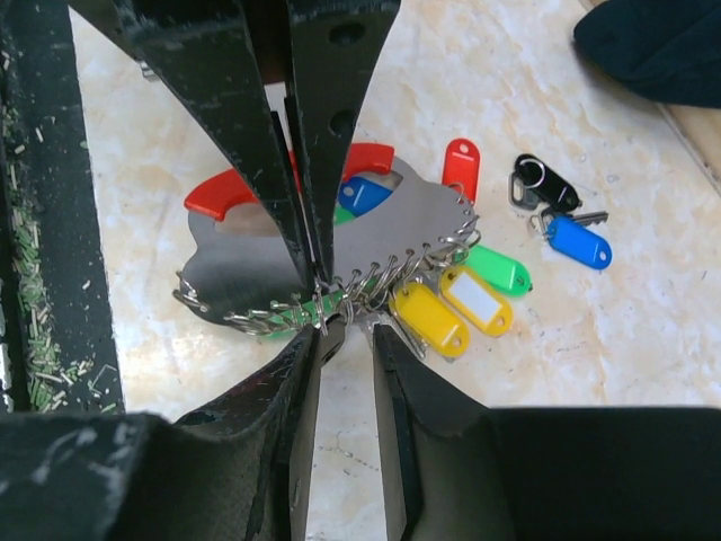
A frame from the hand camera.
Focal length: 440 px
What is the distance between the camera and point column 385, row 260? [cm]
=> 20.2
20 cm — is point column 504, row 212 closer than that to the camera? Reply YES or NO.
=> NO.
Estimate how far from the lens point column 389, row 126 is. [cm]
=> 26.1
